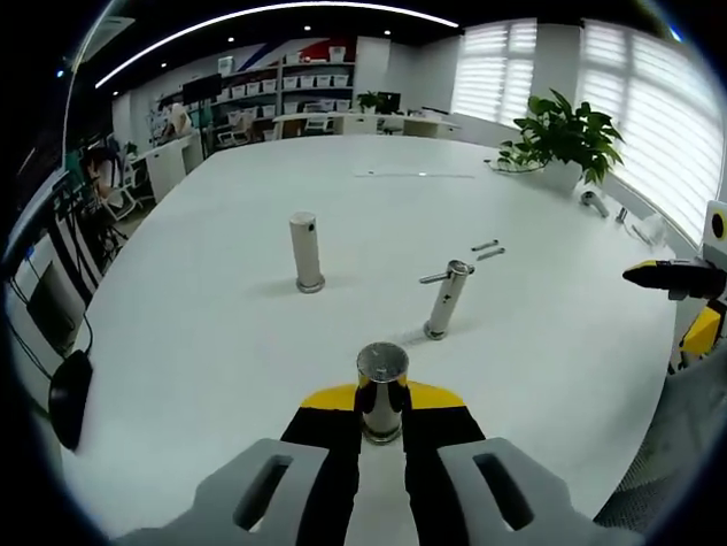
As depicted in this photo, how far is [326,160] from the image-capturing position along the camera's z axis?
0.54m

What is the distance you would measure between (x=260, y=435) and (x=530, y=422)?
0.17 m

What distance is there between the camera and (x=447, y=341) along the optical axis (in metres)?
0.17

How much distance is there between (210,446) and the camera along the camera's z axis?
3.85 inches

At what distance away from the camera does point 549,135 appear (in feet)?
1.63

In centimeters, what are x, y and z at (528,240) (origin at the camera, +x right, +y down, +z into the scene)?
(24.3, -4.9, 29.7)

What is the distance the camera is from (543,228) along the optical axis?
0.34 metres

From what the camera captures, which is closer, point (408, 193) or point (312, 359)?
point (312, 359)

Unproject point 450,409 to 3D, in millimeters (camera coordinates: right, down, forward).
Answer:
(32, 51, 76)

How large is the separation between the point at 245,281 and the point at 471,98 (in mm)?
4121

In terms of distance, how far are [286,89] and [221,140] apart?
160.1 cm

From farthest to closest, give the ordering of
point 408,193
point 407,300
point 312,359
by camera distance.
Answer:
point 408,193
point 407,300
point 312,359

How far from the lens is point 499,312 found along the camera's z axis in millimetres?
192

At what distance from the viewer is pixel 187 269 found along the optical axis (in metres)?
0.22

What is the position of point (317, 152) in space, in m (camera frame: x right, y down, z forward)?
(-0.135, -0.345, 0.627)

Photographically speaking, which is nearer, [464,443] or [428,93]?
[464,443]

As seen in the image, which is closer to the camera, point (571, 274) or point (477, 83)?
point (571, 274)

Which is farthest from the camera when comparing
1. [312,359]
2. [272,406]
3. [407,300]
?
[407,300]

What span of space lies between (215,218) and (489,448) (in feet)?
1.28

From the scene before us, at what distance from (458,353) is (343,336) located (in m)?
0.09

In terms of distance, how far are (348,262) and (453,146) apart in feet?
3.05

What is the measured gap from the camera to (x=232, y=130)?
3375mm

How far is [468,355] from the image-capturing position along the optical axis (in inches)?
6.25
